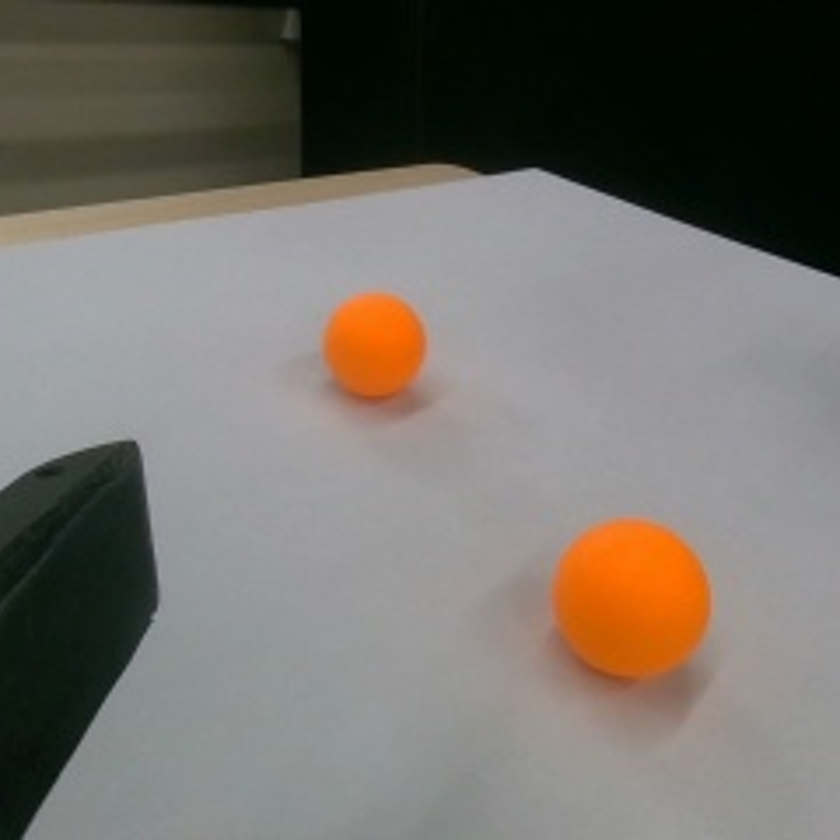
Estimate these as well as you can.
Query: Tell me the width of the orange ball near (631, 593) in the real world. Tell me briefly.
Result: Somewhere near 3.8 cm.
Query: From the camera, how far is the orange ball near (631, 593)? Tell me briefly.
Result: That's 18.2 cm.
